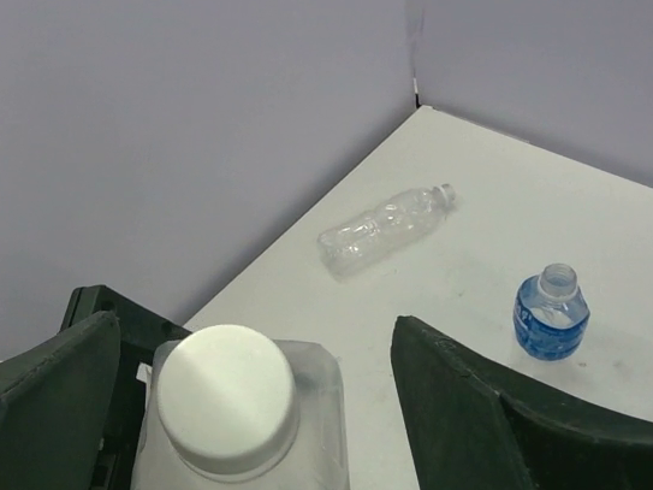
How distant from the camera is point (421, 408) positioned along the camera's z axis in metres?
0.123

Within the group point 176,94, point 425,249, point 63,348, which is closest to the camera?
point 63,348

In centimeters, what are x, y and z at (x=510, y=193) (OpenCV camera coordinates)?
(26.8, -7.6, 80.9)

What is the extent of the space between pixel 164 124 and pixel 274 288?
11.75 inches

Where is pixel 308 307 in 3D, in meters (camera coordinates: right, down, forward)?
(-0.028, 0.091, 0.760)

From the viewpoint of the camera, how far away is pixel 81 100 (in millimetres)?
531

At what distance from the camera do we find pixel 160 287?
0.732m

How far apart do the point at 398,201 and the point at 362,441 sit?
0.361 metres

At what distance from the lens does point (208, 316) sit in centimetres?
78.5

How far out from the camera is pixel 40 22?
47.1cm

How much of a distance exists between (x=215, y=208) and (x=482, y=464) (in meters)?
0.682

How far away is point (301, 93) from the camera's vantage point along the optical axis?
76.2 centimetres

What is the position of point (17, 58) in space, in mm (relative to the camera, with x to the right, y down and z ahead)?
(-295, -179, 469)

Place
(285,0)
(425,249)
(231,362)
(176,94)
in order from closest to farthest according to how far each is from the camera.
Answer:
(231,362) → (176,94) → (285,0) → (425,249)

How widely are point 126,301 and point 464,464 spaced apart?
0.185 meters

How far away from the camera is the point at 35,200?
1.778 ft

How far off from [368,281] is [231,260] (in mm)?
217

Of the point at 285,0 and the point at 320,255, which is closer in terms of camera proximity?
the point at 285,0

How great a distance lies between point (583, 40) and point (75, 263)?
2.251ft

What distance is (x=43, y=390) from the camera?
9.1cm

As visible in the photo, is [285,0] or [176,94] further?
[285,0]

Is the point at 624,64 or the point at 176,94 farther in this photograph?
the point at 624,64

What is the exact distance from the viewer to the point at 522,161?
2.761ft
